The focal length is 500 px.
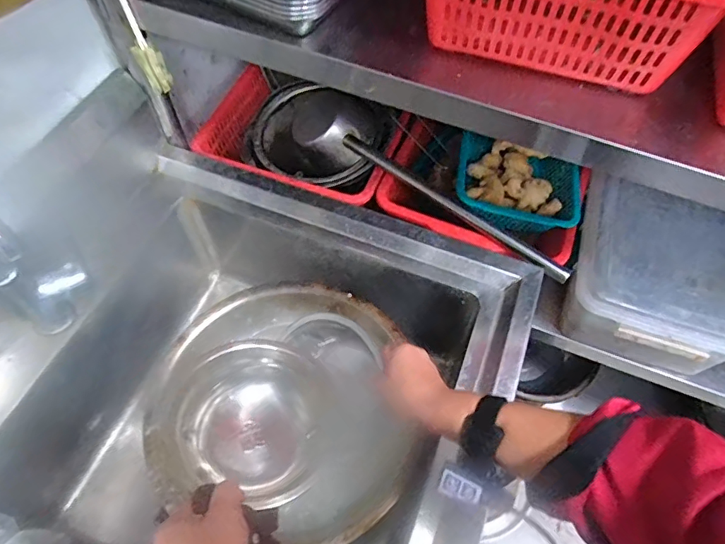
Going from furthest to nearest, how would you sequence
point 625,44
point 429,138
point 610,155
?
point 429,138
point 610,155
point 625,44

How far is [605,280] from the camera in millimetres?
768

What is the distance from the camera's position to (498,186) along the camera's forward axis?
88.7cm

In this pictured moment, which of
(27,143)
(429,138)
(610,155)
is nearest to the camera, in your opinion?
(610,155)

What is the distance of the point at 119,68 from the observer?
767 mm

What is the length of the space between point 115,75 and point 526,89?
597mm

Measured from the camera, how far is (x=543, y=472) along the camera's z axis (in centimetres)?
39.2

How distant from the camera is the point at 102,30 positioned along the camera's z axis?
724mm

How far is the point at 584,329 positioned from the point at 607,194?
9.59 inches

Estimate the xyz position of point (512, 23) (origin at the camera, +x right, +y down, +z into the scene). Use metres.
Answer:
(0.166, -0.272, 0.537)

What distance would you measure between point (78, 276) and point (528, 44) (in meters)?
0.628

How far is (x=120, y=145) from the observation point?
2.530ft

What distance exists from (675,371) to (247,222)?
2.610ft

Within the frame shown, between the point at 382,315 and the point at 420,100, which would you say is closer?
the point at 420,100

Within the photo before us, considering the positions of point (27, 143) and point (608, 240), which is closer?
point (27, 143)

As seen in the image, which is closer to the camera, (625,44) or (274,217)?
(625,44)

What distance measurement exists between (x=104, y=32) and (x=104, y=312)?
0.473 meters

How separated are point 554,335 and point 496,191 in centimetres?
28.6

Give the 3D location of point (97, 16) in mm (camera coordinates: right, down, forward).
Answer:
(-360, -349, 701)

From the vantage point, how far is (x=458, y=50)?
1.925ft

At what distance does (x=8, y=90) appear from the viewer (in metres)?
0.625

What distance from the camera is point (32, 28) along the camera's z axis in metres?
0.643

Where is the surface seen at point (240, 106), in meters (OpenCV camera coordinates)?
(-0.248, -0.339, 1.033)
